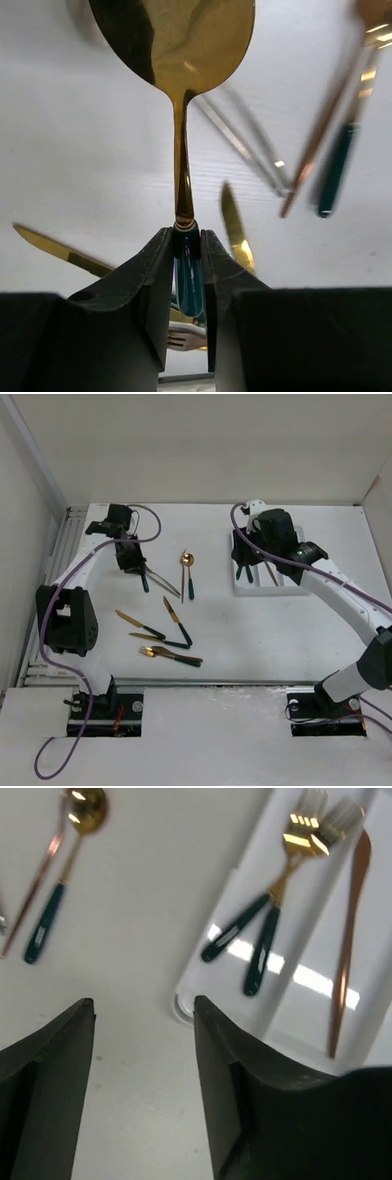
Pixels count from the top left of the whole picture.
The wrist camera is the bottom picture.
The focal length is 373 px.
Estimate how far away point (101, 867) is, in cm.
36.7
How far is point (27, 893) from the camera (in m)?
0.373
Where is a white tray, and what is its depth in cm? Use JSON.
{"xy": [280, 1030], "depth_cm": 33.4}
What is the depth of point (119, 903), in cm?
36.3
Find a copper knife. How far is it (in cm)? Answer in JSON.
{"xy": [347, 954], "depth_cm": 32.9}
